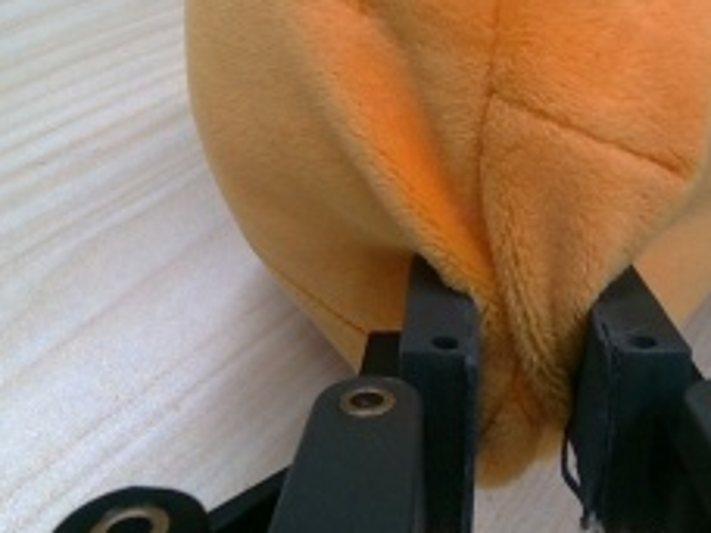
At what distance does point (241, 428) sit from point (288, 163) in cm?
7.0

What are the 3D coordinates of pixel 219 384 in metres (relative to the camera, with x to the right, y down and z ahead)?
(-0.028, 0.025, 0.148)

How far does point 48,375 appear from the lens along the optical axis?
0.477 feet

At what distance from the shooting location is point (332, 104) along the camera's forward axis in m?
0.079

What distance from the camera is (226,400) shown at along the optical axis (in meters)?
0.145

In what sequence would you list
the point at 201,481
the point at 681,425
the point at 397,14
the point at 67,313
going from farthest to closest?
the point at 67,313 > the point at 201,481 > the point at 397,14 > the point at 681,425

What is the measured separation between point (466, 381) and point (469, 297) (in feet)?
0.044

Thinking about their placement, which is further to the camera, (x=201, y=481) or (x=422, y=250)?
(x=201, y=481)

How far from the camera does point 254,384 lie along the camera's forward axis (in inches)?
5.84

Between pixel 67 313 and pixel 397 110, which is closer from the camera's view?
pixel 397 110

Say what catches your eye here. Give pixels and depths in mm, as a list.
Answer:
- orange plush (500, 110): 74 mm

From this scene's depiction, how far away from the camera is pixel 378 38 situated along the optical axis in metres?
0.077

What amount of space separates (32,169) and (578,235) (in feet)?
0.490

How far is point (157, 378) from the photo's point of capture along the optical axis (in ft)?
0.483

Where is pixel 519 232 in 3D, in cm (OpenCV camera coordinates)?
(2.0, -0.4, 7.9)

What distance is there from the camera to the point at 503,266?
0.081 m

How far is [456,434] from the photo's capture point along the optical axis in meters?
0.076
